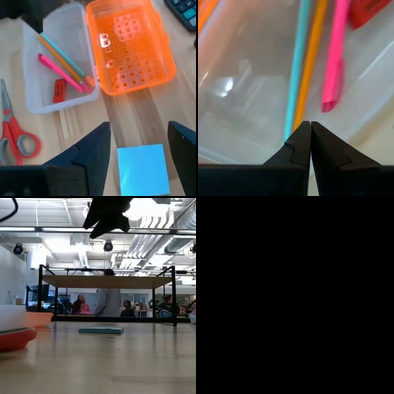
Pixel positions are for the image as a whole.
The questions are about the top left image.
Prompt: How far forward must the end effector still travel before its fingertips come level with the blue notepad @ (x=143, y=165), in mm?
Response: Around 132 mm.

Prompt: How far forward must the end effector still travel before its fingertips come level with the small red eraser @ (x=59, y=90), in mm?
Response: Around 227 mm.

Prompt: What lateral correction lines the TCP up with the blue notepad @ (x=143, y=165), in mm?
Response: 19 mm to the right.

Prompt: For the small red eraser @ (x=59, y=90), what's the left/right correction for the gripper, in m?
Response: 0.137 m to the left.

